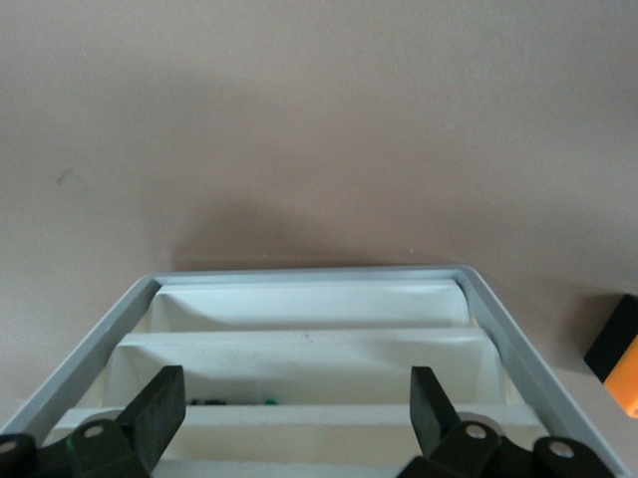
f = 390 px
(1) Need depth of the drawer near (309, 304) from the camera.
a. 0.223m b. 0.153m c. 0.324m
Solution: c.
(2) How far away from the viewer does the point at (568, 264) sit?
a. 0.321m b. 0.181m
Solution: a.
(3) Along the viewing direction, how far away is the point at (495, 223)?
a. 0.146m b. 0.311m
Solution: b.
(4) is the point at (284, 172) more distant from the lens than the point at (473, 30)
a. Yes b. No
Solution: a.
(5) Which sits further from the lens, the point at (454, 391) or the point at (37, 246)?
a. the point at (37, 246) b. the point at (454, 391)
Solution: a.
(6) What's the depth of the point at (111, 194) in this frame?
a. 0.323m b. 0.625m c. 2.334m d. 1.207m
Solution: a.
